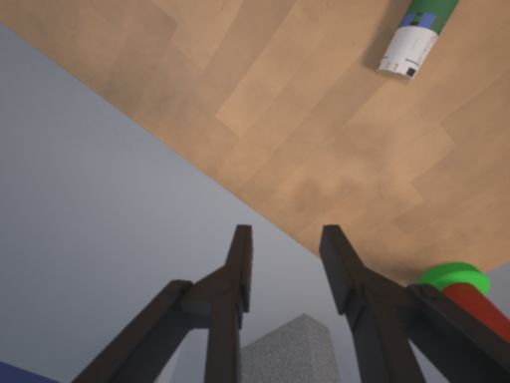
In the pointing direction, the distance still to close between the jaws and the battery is 14.1cm.
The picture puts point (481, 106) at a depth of 21.0cm.
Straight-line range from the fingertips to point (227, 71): 19.8cm.
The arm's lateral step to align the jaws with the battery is 11.4cm right.
